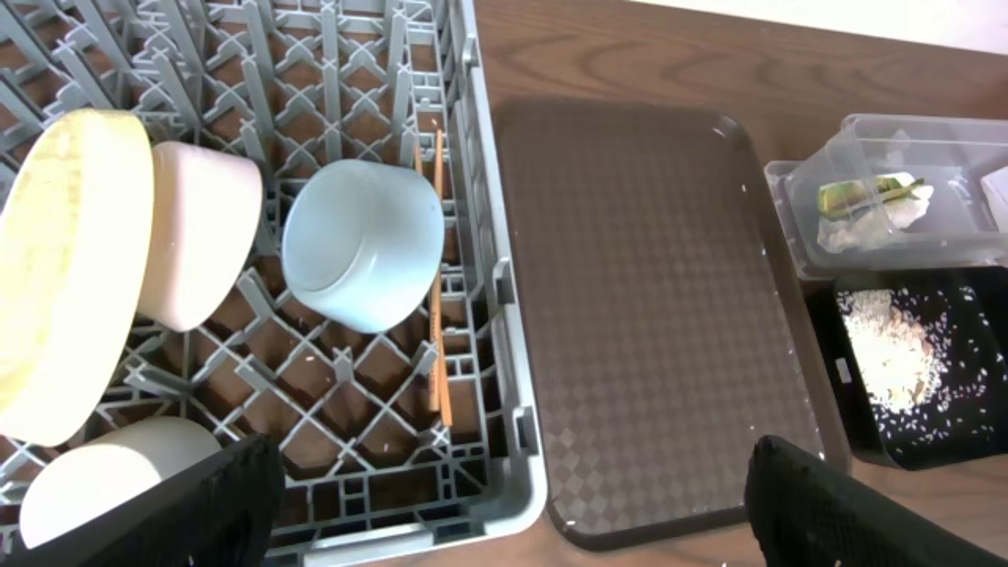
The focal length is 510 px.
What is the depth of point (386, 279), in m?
0.317
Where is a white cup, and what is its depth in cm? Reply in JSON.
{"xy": [95, 482], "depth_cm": 24.1}
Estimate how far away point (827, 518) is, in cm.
7.0
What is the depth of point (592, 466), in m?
0.411
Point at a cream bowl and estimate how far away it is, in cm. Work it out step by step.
Location: (199, 237)
Edges: (193, 328), (211, 149)
Size in pixels = sqrt((211 - 193)^2 + (328 - 149)^2) = 180 px
Actual size: about 10.7 cm
Depth = focal length * actual size / size in pixels = 510 * 10.7 / 180 = 30.3 cm
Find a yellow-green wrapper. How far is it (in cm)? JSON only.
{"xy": [859, 192], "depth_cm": 48.1}
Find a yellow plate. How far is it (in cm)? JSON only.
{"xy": [65, 270], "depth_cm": 22.2}
